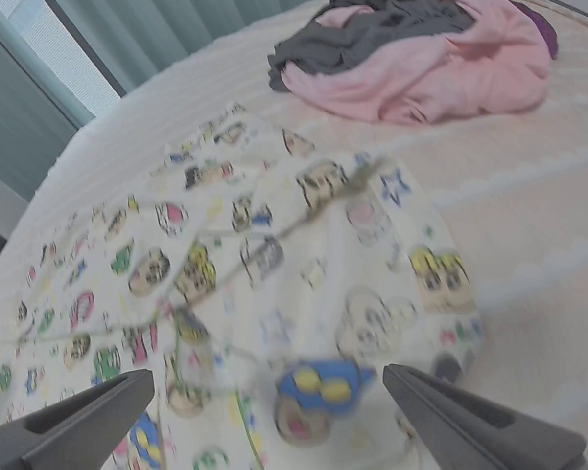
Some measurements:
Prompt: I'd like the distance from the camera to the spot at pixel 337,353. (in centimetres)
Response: 12.3 centimetres

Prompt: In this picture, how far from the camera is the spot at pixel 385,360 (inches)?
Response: 4.5 inches

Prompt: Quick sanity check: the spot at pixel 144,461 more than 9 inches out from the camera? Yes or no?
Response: no

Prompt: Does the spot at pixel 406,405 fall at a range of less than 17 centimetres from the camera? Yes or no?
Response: yes

